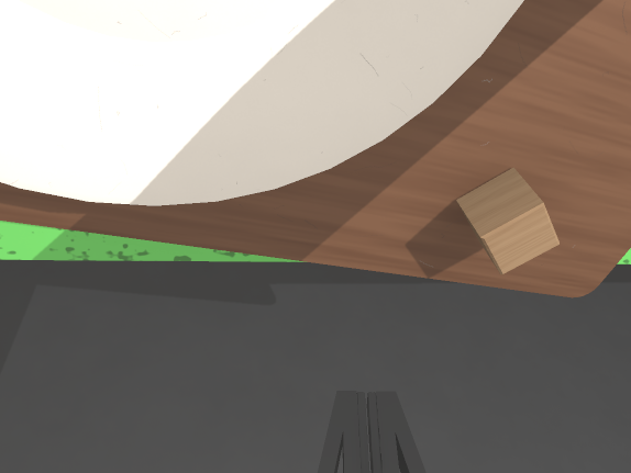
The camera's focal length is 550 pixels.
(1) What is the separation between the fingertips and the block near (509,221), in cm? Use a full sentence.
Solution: The gap from the gripper tips to the block near (509,221) is around 14.1 centimeters.
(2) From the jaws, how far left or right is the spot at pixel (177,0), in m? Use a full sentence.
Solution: The lateral shift required before the jaws line up with the spot at pixel (177,0) is 0.060 meters left.
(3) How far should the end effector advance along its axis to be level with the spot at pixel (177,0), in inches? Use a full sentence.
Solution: Moving straight along its axis, the tool tip reaches the level of the spot at pixel (177,0) after 4.5 inches.
